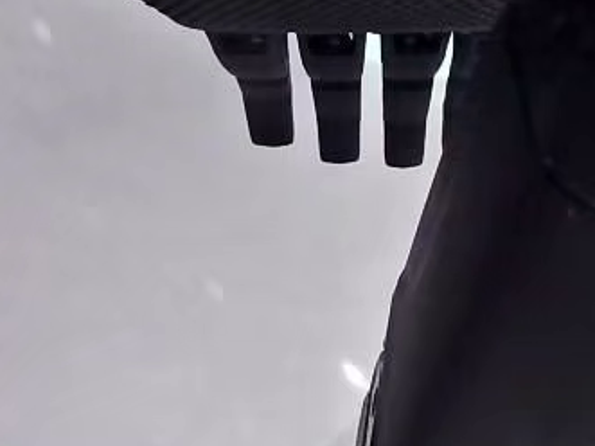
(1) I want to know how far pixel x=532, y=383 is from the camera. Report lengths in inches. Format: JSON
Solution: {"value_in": 2.5}
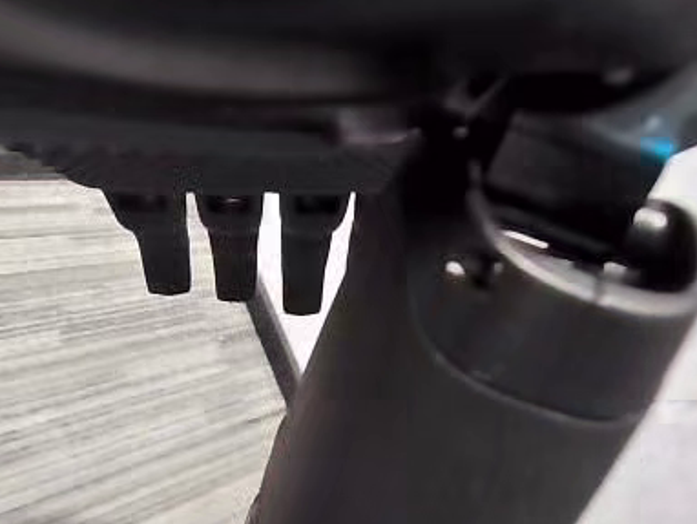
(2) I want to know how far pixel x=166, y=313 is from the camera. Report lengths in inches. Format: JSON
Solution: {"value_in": 29.4}
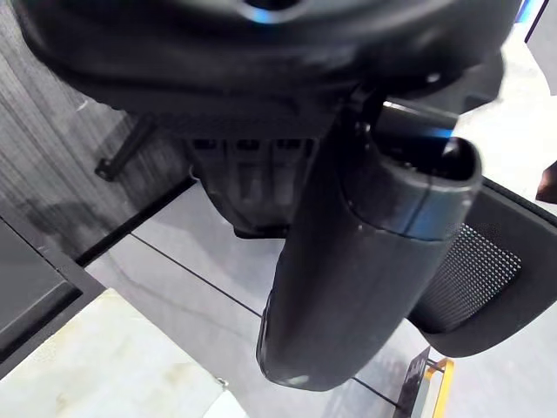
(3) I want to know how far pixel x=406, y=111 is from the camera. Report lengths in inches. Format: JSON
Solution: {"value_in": 1.8}
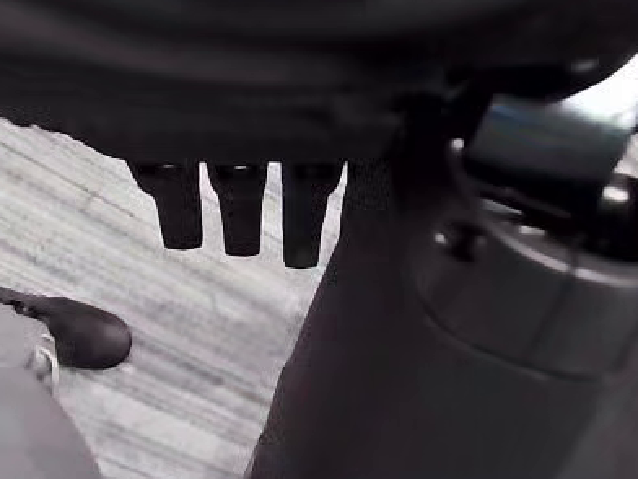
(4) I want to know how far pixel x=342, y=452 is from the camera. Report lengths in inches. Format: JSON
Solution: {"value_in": 3.1}
